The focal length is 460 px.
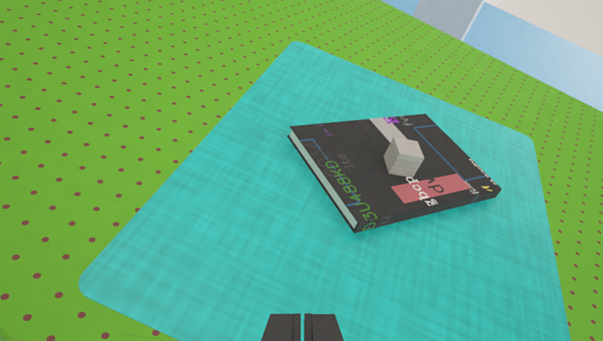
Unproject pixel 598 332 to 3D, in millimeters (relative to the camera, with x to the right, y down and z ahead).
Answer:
(223, 122, 343)

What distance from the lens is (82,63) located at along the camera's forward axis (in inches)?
16.22

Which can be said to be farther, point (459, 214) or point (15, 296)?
point (459, 214)

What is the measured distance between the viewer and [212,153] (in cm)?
37.1

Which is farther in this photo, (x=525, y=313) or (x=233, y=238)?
(x=525, y=313)

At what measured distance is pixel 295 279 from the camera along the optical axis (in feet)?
0.989

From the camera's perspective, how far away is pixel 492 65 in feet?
2.287

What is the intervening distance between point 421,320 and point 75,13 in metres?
0.443

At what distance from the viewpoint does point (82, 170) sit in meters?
0.320

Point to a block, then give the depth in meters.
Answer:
[403, 157], 0.386 meters

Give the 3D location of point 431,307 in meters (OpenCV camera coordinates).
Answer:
(0.090, 0.095, 0.316)

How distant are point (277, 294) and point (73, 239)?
0.130 metres

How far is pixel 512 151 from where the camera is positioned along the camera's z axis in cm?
51.2

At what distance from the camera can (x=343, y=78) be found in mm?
529

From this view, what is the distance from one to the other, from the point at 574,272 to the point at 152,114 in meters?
0.382

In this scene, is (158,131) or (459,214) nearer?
(158,131)

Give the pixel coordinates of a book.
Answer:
(368, 178)

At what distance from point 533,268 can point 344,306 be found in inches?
7.16

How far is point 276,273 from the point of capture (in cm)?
30.1
